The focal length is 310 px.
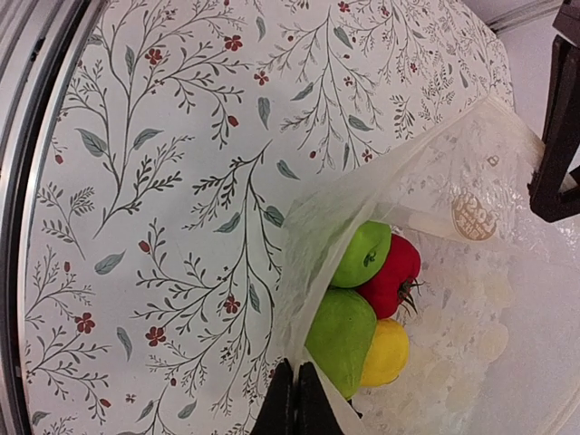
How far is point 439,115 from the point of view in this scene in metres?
0.390

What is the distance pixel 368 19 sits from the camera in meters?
0.337

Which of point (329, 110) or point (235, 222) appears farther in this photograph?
point (329, 110)

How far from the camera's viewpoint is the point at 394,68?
1.157ft

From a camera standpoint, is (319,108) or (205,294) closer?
(205,294)

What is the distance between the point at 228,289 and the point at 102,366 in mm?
137

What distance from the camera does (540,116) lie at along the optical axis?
462 mm

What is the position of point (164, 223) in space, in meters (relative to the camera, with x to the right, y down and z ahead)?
(-0.104, 0.007, 0.239)

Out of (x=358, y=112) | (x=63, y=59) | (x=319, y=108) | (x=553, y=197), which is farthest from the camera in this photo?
(x=358, y=112)

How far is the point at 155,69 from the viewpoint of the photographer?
0.762 ft

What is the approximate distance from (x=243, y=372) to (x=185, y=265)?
118 millimetres

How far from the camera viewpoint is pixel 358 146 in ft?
1.060

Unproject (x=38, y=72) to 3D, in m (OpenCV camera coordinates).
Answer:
(-0.219, -0.124, 0.185)

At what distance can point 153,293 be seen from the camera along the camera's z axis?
234 mm

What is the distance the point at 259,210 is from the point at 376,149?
0.507ft

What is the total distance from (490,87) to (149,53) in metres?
0.572

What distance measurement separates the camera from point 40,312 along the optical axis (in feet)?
0.620
